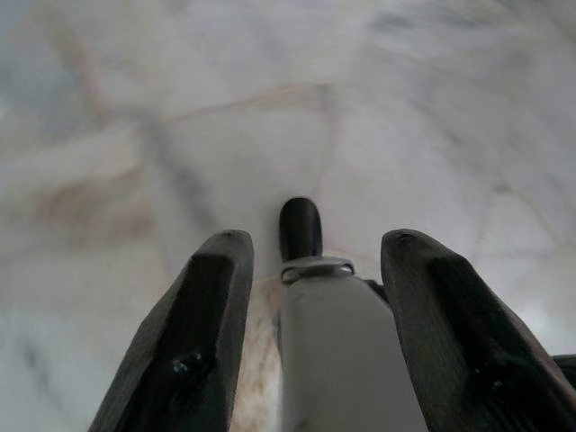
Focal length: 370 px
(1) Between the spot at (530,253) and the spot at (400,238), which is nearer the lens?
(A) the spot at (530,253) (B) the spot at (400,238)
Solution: (B) the spot at (400,238)
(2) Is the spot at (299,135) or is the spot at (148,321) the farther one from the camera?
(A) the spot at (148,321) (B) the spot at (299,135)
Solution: (B) the spot at (299,135)
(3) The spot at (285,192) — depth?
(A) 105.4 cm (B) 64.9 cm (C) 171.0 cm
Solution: (B) 64.9 cm
